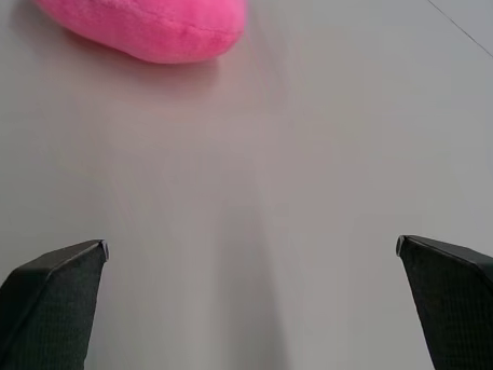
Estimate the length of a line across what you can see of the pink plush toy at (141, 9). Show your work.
Physical size ≈ 8.3 cm
Edge pixels: (43, 9), (245, 9)
Size in pixels = 245 - 43 = 202 px
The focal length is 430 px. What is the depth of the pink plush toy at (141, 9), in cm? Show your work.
Distance from the camera = focal length * physical size / size in pixels = 430 * 8.3 / 202 = 17.7 cm
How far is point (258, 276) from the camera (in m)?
0.157
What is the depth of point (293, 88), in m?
0.216
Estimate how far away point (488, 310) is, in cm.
6.8
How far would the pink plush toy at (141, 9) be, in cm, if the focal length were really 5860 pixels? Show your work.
Distance from the camera = focal length * physical size / size in pixels = 5860 * 8.3 / 202 = 240.8 cm
